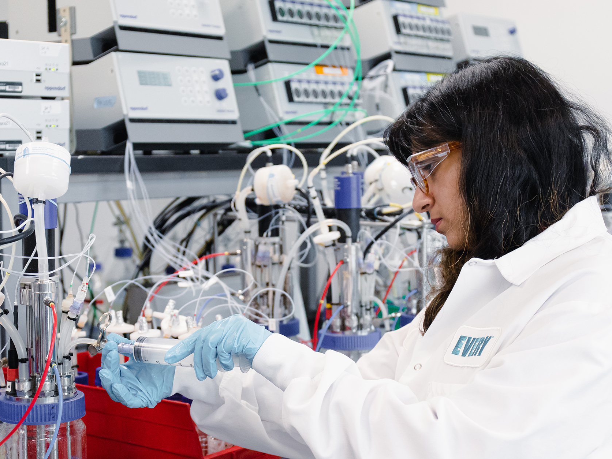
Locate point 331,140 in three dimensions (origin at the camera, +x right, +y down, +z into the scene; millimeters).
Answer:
(93, -330, 2548)

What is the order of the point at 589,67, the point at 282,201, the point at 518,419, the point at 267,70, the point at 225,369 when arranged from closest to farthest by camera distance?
1. the point at 518,419
2. the point at 225,369
3. the point at 282,201
4. the point at 267,70
5. the point at 589,67

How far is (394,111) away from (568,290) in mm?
1897

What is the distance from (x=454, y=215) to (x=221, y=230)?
1.55 m

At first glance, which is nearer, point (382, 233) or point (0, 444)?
point (0, 444)

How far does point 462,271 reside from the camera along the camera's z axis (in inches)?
45.3

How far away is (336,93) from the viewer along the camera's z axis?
8.48 ft

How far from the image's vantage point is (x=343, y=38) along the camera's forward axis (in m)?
2.70

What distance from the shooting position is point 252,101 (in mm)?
2463

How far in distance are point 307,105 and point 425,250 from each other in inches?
33.0

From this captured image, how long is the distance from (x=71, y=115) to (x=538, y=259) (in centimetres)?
151

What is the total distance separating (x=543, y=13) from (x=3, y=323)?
12.6 feet

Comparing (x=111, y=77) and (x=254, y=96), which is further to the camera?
(x=254, y=96)

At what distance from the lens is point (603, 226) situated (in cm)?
113

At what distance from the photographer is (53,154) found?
0.91 m

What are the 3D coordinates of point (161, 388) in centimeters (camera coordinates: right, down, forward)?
(-24, 27, 115)

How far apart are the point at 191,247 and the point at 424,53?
4.31 ft

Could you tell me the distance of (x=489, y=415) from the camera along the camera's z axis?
0.92 metres

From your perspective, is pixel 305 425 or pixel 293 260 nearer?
pixel 305 425

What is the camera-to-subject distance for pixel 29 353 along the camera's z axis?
39.8 inches

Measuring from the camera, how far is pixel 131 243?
365 cm

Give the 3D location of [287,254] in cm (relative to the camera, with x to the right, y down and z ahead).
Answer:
(-5, 7, 185)

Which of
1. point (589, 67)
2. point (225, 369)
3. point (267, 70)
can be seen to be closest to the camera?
point (225, 369)
